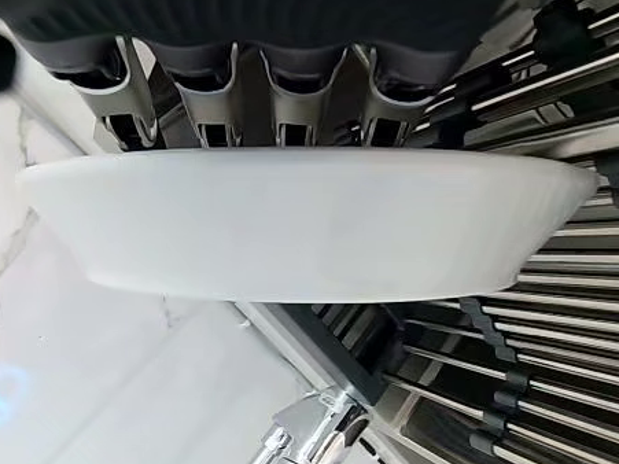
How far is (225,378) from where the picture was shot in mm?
470

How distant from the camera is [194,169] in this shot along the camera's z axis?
94 mm

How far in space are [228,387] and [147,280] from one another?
0.382 m

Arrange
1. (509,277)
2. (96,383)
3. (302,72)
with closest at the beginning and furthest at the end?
(302,72), (509,277), (96,383)

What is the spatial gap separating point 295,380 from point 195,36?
489mm

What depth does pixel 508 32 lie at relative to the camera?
137mm

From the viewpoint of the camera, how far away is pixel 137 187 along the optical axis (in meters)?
0.098

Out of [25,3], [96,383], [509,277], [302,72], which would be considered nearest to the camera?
[25,3]

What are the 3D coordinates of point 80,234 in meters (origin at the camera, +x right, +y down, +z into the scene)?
(-0.065, 0.001, 0.118)

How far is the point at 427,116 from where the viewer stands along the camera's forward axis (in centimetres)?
16.9

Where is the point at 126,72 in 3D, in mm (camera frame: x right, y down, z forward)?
(-46, -40, 105)

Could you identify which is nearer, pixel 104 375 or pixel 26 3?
pixel 26 3

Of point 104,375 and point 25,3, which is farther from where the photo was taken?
point 104,375

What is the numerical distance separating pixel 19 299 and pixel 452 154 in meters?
0.397

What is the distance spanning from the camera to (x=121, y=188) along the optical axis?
99 mm

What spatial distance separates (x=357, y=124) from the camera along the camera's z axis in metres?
0.144

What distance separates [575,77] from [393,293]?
79mm

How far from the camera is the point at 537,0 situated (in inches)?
4.95

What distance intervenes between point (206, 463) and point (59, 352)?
0.669ft

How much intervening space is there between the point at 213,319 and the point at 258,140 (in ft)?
1.074

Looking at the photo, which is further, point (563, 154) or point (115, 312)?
point (115, 312)

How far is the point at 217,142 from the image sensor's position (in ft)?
0.450

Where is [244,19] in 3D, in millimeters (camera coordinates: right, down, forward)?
(-10, -33, 67)
